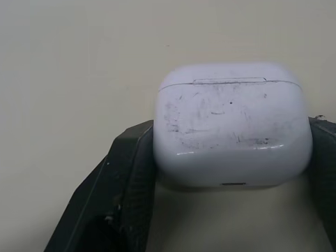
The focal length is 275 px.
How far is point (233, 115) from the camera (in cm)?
8.0
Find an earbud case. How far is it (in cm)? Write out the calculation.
Position in the image: (233, 126)
Endpoints: (153, 128), (309, 124)
Size in pixels = sqrt((309 - 153)**2 + (128 - 124)**2) = 156 px
Real size ~ 4.7 cm
Depth = focal length * real size / size in pixels = 275 * 4.7 / 156 = 8.3 cm
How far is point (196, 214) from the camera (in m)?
0.089
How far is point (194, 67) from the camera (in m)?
0.094
